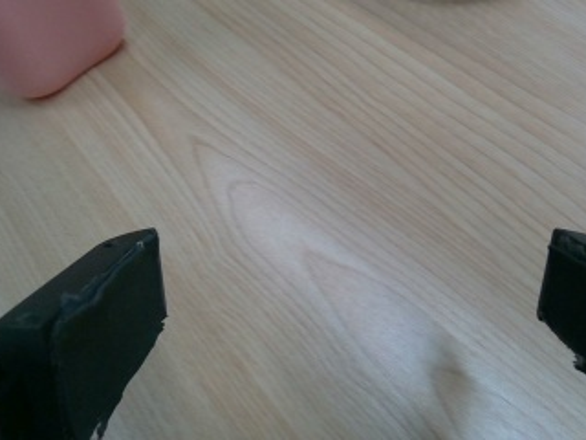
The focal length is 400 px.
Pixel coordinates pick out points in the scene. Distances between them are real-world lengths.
- measured distance the point at (x=79, y=136) to the point at (x=114, y=246): 12.1 cm
- Distance (the point at (x=416, y=323), the point at (x=13, y=167)): 17.3 cm
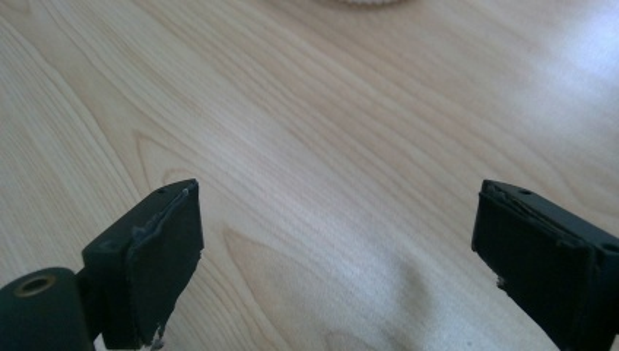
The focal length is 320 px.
- measured distance the point at (x=330, y=313) to the point at (x=216, y=81): 13.4 cm
- Distance (the point at (x=273, y=141), the point at (x=517, y=106)): 13.3 cm
